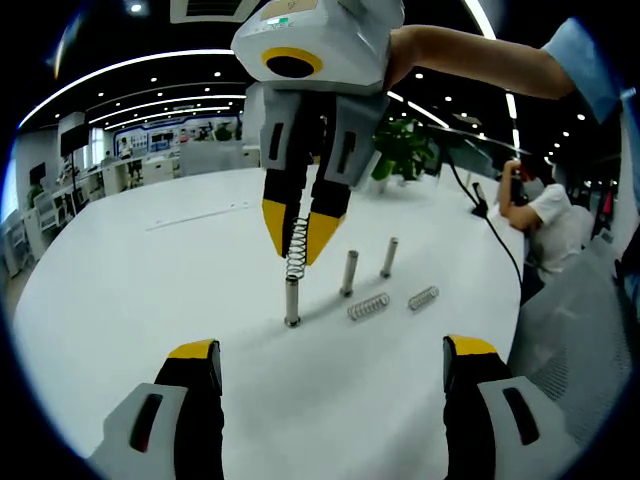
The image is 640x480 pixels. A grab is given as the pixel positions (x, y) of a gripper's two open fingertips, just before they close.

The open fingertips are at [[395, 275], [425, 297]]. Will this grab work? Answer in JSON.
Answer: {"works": false, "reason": "finger_hits_object"}

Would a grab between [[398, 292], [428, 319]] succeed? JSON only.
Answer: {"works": true}

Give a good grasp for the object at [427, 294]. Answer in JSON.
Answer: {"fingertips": [[414, 291], [432, 307]]}

